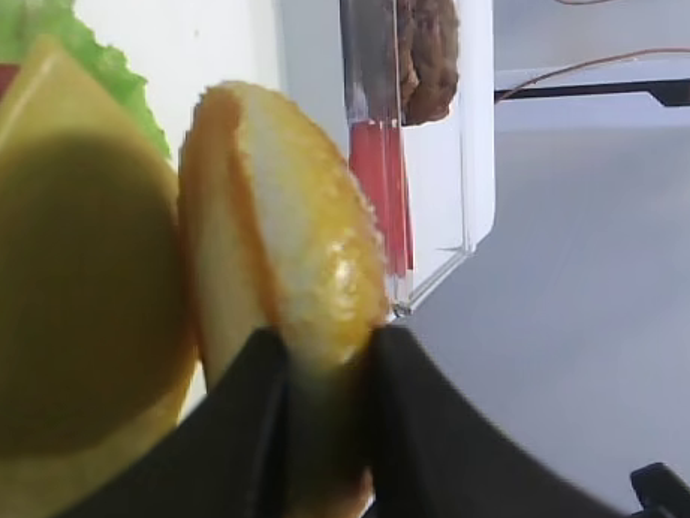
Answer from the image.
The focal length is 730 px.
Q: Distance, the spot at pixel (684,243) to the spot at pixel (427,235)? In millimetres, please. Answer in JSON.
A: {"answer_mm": 1547}
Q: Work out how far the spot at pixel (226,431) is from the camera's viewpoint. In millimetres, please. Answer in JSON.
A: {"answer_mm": 84}
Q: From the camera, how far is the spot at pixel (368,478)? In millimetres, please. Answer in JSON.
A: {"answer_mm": 118}
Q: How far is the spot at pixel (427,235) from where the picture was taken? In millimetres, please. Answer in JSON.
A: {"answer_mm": 437}
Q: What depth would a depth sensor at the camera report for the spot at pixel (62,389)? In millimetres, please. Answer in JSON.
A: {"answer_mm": 151}
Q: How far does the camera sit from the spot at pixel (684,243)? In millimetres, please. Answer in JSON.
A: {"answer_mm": 1785}
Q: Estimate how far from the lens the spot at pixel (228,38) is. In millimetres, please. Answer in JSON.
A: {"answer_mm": 288}
